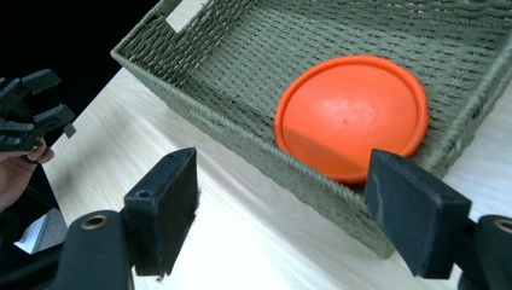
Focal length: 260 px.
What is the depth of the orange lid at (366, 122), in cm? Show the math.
Real span ≈ 14.7 cm
Endpoints: (293, 81), (415, 150)
Span in the image = √((415 - 293)² + (150 - 81)²) = 140 px
Depth = focal length · real span / span in the image = 260 · 14.7 / 140 = 27.3 cm
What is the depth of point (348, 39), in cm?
33.7
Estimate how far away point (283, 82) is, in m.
0.351
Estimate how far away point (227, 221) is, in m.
0.297
